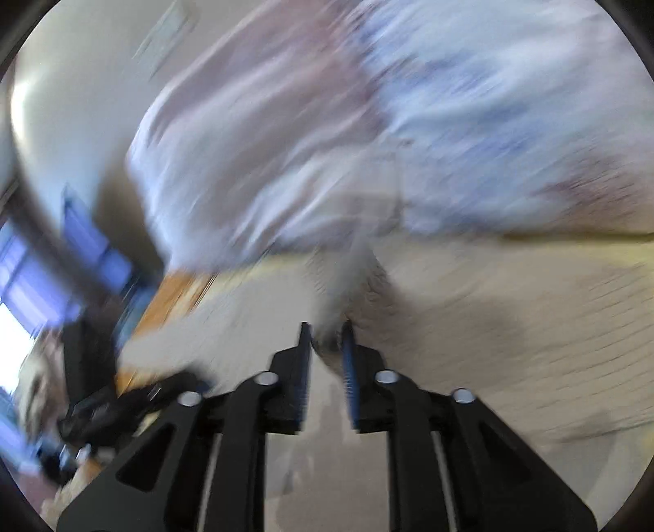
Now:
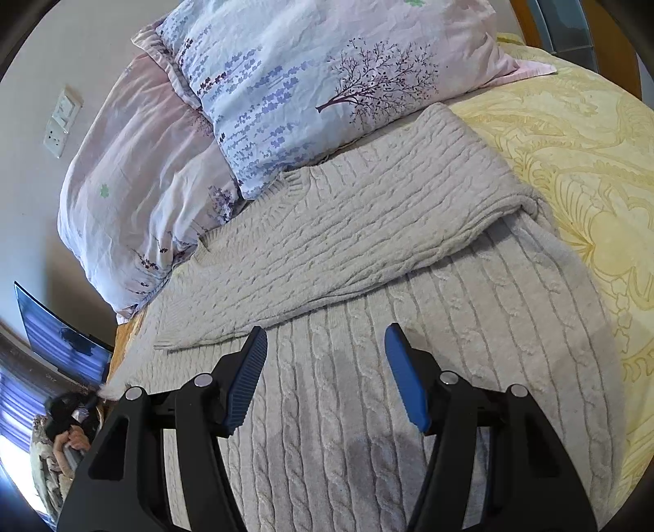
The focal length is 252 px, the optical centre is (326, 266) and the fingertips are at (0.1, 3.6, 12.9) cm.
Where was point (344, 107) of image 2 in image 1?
[559, 202]
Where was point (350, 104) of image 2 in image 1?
[565, 202]
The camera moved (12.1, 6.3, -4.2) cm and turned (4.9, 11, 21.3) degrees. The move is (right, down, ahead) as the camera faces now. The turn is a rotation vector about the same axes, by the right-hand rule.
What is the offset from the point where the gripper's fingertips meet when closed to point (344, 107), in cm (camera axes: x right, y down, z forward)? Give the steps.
Same point in image 1: (559, 202)
Lens distortion: too large to triangulate
Depth ≈ 22.4 cm
Right of the camera ≈ 1.9 cm
Down from the camera ≈ -16.6 cm
Offset = (right, down, depth) - fingertips = (1.9, -16.6, 22.4) - (0.1, 3.6, 12.9) = (1.8, -20.2, 9.5) cm
Is that point where the fingertips would close? no
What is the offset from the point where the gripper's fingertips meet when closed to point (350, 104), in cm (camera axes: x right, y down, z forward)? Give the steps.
Same point in image 1: (565, 202)
Lens distortion: too large to triangulate
Depth ≈ 22.2 cm
Right of the camera ≈ 2.5 cm
Down from the camera ≈ -16.8 cm
Offset = (right, down, depth) - fingertips = (2.5, -16.8, 22.2) - (0.1, 3.6, 12.9) = (2.4, -20.4, 9.3) cm
Is that point where the fingertips would close? no
